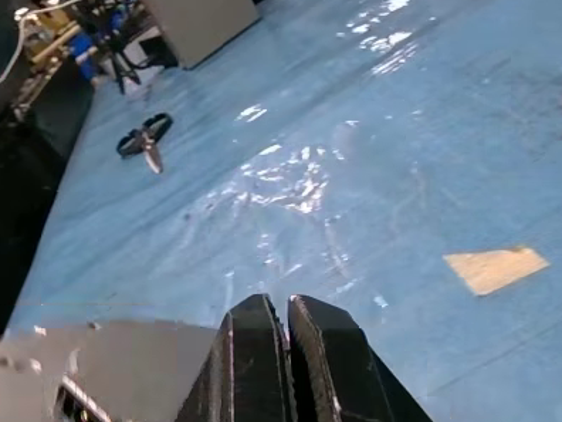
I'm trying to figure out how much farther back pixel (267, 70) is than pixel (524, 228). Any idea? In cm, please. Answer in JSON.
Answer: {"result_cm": 35.9}
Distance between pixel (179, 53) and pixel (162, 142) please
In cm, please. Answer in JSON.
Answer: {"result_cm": 23.4}
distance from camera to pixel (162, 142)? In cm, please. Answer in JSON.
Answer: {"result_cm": 57.7}
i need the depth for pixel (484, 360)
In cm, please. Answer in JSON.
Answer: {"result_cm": 17.8}
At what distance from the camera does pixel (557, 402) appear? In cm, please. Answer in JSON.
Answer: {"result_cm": 15.6}
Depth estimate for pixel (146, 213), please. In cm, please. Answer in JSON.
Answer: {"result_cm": 44.3}
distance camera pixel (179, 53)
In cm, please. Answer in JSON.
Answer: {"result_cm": 76.3}
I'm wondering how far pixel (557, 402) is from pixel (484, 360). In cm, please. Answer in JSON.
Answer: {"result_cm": 2.5}
